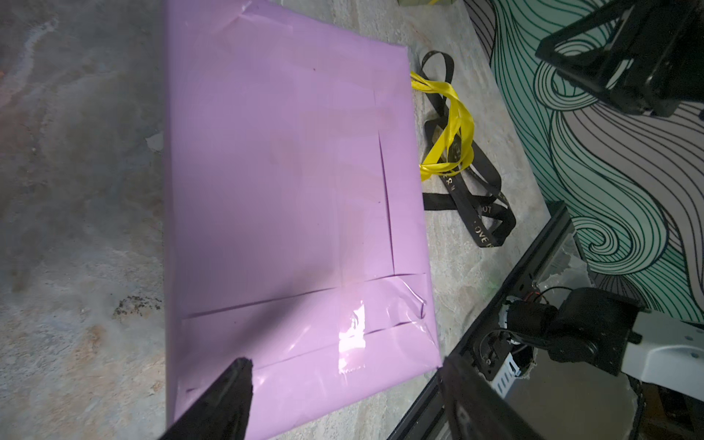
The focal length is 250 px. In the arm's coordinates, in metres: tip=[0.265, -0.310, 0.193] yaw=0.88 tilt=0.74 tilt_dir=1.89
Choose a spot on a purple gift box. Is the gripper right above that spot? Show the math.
Purple gift box: pixel (297, 278)
Spot straight below the gripper: (309, 332)
Gap right in the picture ≈ -0.007 m
Gap up in the picture ≈ 0.028 m
Picture right, in the arm's axes = (cos(yaw), sin(yaw)) = (cos(0.88), sin(0.88)) = (0.637, 0.771)
Picture up, in the arm's axes = (-sin(yaw), cos(yaw)) = (-0.771, 0.637)
Move = gap right · picture right + gap up · picture up = -0.007 · (0.637, 0.771) + 0.028 · (-0.771, 0.637) = (-0.026, 0.012) m
Target = tip + move = (0.265, -0.310) + (-0.026, 0.012) = (0.239, -0.298) m
Length of the move = √((-0.026)² + 0.012²) = 0.029 m
Lined up (within 0.02 m)? 0.029 ≥ 0.02, so no
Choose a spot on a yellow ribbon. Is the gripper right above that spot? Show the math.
Yellow ribbon: pixel (460, 121)
Spot straight below the gripper: (309, 332)
Gap right in the picture ≈ 0.264 m
Gap up in the picture ≈ 0.234 m
Picture right, in the arm's axes = (cos(yaw), sin(yaw)) = (cos(0.88), sin(0.88)) = (0.637, 0.771)
Picture up, in the arm's axes = (-sin(yaw), cos(yaw)) = (-0.771, 0.637)
Move = gap right · picture right + gap up · picture up = 0.264 · (0.637, 0.771) + 0.234 · (-0.771, 0.637) = (-0.012, 0.353) m
Target = tip + move = (0.265, -0.310) + (-0.012, 0.353) = (0.253, 0.043) m
Length of the move = √((-0.012)² + 0.353²) = 0.353 m
Lined up (within 0.02 m)? 0.353 ≥ 0.02, so no
